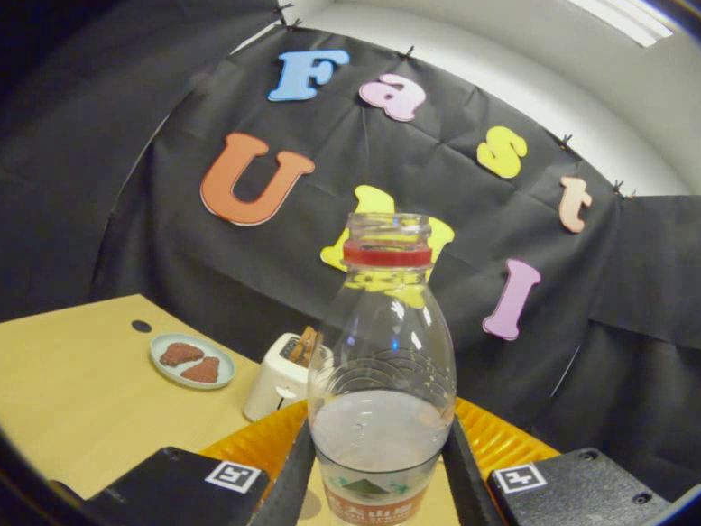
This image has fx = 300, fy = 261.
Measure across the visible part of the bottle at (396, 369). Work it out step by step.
Real size ≈ 5.4 cm
Edges: (308, 369), (454, 369)
Size in the image = 454 - 308 = 146 px
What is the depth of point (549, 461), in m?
0.065
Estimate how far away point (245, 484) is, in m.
0.057
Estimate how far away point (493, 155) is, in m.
0.944
